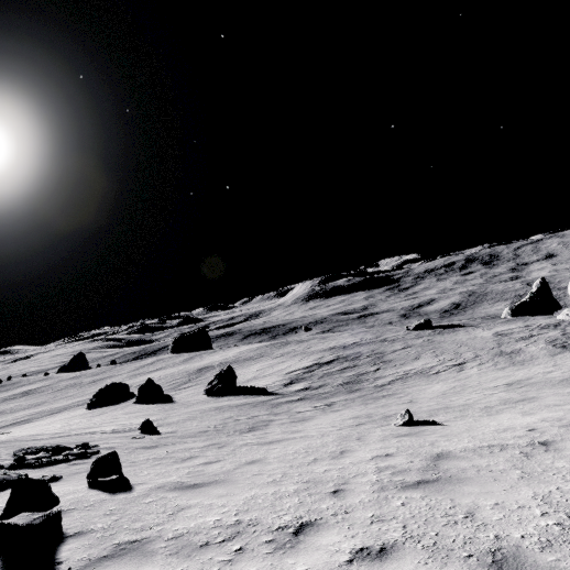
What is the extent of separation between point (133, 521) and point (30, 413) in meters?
57.1

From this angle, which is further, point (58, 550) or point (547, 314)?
point (547, 314)

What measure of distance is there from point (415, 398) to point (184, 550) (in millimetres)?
14187

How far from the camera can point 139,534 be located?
14.9ft

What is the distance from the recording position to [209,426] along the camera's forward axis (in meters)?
15.3

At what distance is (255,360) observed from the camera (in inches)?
1788

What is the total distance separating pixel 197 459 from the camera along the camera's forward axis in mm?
8947

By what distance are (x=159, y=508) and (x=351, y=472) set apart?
3.48 meters

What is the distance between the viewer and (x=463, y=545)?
140 inches

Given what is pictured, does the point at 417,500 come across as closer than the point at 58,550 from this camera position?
No

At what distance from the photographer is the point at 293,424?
13922 millimetres

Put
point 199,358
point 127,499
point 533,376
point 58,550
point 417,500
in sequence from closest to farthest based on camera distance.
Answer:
point 58,550 → point 417,500 → point 127,499 → point 533,376 → point 199,358

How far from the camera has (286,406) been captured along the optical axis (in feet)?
60.7

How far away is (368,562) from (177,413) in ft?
63.0

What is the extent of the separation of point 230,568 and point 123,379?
69.9 metres

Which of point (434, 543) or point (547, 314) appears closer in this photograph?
point (434, 543)

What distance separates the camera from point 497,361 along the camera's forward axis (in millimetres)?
21910

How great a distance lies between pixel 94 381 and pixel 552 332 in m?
78.1

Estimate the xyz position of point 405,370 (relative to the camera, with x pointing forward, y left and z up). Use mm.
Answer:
(24305, -8254, -6074)

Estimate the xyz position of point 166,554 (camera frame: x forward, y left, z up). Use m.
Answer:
(3.92, 1.39, -3.17)

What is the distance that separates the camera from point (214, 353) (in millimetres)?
71786

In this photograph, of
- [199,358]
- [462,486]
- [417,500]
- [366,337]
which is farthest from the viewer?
[199,358]

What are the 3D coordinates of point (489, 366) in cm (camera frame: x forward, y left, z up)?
(2094, -1198, -500)
